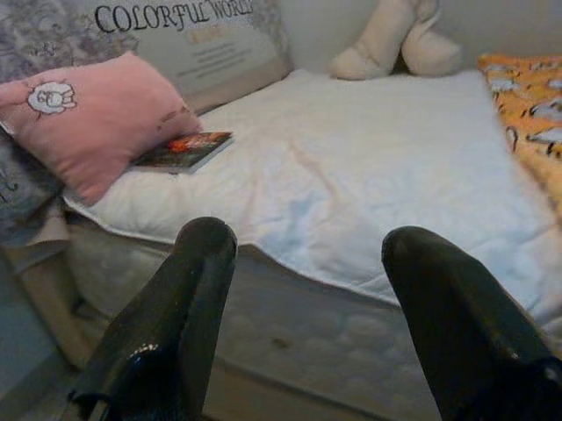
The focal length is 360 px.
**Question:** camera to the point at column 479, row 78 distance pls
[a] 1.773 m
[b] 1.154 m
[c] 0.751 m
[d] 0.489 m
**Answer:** [b]

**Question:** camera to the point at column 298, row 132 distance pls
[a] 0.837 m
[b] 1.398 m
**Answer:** [a]

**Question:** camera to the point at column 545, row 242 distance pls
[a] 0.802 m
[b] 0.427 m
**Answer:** [b]

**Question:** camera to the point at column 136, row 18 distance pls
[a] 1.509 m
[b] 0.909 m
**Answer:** [b]

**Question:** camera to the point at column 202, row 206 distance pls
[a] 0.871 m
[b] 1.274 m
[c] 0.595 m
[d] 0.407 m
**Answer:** [c]

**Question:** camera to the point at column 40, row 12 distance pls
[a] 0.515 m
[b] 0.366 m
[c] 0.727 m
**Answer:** [c]

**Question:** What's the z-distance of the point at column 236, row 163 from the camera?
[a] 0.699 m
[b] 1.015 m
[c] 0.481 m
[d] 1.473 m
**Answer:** [a]

